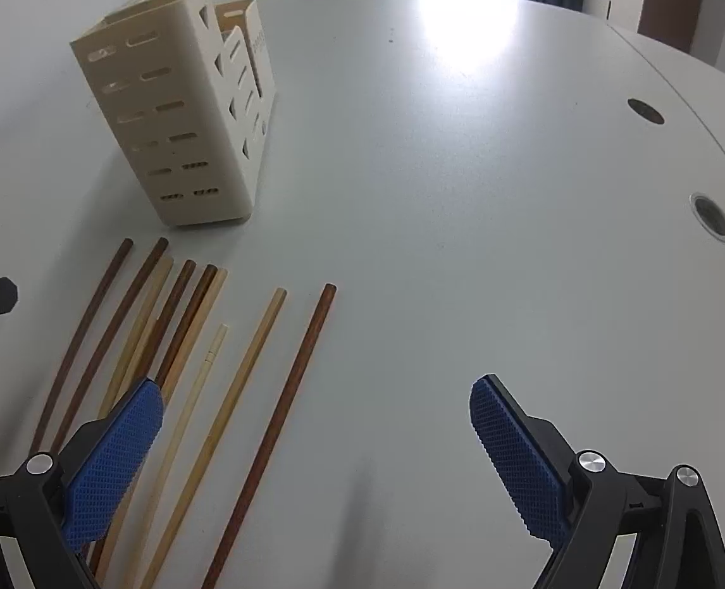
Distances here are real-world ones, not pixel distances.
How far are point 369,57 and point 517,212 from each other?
0.28 m

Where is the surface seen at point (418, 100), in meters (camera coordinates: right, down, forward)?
(0.056, -0.183, 0.334)

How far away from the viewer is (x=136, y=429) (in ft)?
0.28

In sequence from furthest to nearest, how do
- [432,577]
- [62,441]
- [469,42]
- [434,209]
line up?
1. [469,42]
2. [434,209]
3. [62,441]
4. [432,577]

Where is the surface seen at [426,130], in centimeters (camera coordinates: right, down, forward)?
(5.6, -13.8, 30.6)

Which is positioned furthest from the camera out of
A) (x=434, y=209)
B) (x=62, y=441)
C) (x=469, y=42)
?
(x=469, y=42)

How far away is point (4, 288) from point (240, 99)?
0.596 ft

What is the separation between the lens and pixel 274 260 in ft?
0.77

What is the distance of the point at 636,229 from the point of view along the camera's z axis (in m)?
0.25

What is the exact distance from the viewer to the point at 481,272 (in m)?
0.23

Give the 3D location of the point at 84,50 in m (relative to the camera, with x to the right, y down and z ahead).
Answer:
(-0.137, -0.123, 0.129)

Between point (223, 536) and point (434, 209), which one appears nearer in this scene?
point (223, 536)

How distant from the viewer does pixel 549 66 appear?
0.40 meters

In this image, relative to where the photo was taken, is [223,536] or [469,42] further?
[469,42]

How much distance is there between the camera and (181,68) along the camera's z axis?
0.505 ft

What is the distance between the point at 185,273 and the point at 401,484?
0.17 m

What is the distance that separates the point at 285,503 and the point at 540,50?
0.59 meters

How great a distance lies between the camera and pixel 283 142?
0.30 m

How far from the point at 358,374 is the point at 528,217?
0.525 ft

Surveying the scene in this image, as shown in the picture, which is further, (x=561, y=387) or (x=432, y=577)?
(x=561, y=387)

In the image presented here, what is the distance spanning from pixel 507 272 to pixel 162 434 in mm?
216

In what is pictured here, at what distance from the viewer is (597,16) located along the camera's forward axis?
1671 mm

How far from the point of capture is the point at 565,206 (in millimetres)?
257
